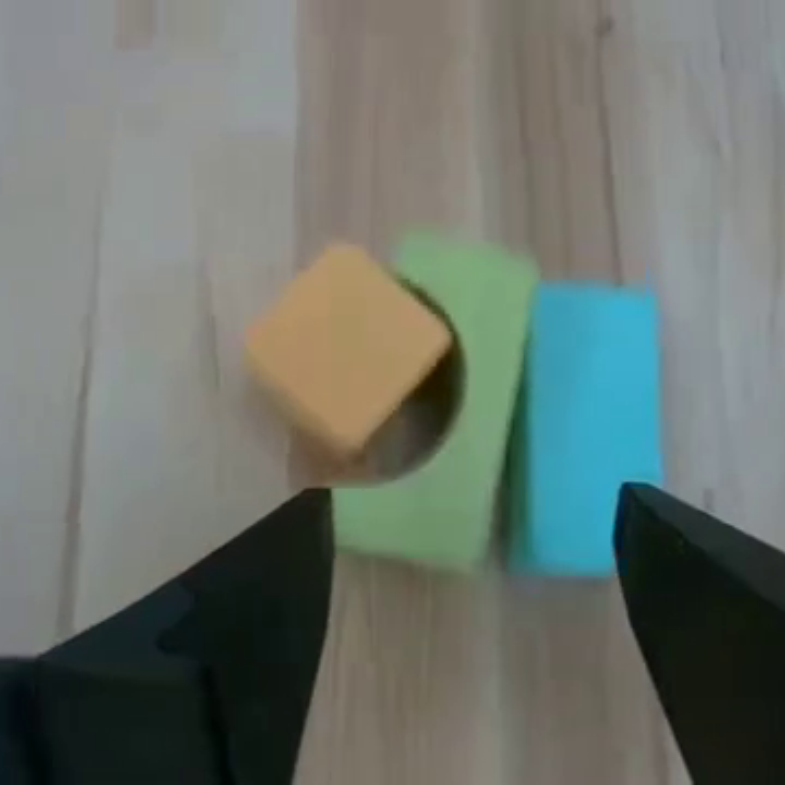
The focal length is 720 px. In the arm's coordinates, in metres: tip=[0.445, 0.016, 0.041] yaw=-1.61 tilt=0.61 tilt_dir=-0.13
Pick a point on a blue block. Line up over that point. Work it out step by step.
Blue block: pixel (587, 437)
Going straight down, the gripper lands at: (461, 526)
Error right in the image ~ 0.028 m
Error up in the image ~ 0.019 m
Image right, in the arm's axes = (cos(yaw), sin(yaw)) = (cos(-1.61), sin(-1.61)) = (-0.039, -0.999)
Image up, in the arm's axes = (-sin(yaw), cos(yaw)) = (0.999, -0.039)
Move = error right * image right + error up * image up = 0.028 * (-0.039, -0.999) + 0.019 * (0.999, -0.039) = (0.018, -0.029) m
New position = tip + move = (0.445, 0.016) + (0.018, -0.029) = (0.463, -0.013) m
Distance to move = sqrt(0.018**2 + (-0.029)**2) = 0.034 m
Lined up before the move (within 0.02 m)? 0.034 >= 0.02, so no
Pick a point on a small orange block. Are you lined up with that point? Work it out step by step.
Small orange block: pixel (349, 341)
Going straight down, the gripper lands at: (461, 526)
Error right in the image ~ -0.020 m
Error up in the image ~ 0.033 m
Image right, in the arm's axes = (cos(yaw), sin(yaw)) = (cos(-1.61), sin(-1.61)) = (-0.039, -0.999)
Image up, in the arm's axes = (-sin(yaw), cos(yaw)) = (0.999, -0.039)
Move = error right * image right + error up * image up = -0.020 * (-0.039, -0.999) + 0.033 * (0.999, -0.039) = (0.034, 0.019) m
New position = tip + move = (0.445, 0.016) + (0.034, 0.019) = (0.479, 0.035) m
Distance to move = sqrt(0.034**2 + 0.019**2) = 0.039 m
Lined up (within 0.02 m)? 0.039 >= 0.02, so no
